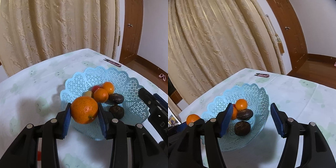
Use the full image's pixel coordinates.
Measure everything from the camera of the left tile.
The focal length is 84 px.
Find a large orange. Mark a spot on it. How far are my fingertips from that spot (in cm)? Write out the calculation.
Where the fingertips would meet: pixel (84, 105), depth ≈ 13.1 cm
Large orange: pixel (84, 110), depth ≈ 9.7 cm
Ahead = object depth − fingertip depth = 9.7 − 13.1 = -3.4 cm
Right of the fingertips ≈ 0.0 cm
Down from the fingertips ≈ -0.3 cm
Distance = √(ahead² + right² + down²) = √((-3.4)² + 0.0² + (-0.3)²) = 3.4 cm
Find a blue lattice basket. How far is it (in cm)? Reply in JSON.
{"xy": [85, 78], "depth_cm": 25.9}
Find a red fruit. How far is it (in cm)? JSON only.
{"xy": [96, 88], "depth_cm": 23.4}
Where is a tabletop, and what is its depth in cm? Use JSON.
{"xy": [30, 88], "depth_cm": 27.5}
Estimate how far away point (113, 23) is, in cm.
69.8
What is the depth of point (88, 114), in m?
0.096
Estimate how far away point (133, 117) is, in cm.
16.4
